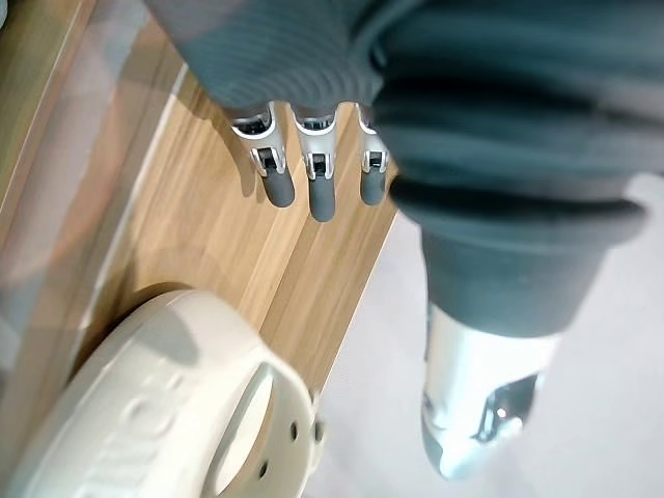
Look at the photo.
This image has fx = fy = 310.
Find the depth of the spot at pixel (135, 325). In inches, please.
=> Looks like 3.1 in.
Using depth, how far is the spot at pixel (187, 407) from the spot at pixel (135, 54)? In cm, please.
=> It's about 8.9 cm.
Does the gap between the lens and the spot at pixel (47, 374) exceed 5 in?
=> No.
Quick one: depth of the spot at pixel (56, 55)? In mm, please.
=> The camera is 69 mm from the spot at pixel (56, 55).
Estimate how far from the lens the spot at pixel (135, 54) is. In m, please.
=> The camera is 0.074 m from the spot at pixel (135, 54).
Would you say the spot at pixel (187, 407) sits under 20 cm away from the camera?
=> Yes.
